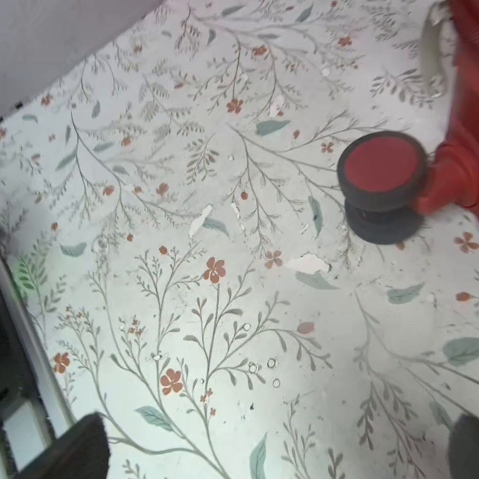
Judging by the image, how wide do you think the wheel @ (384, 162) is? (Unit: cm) I'd put it at 5.5 cm.
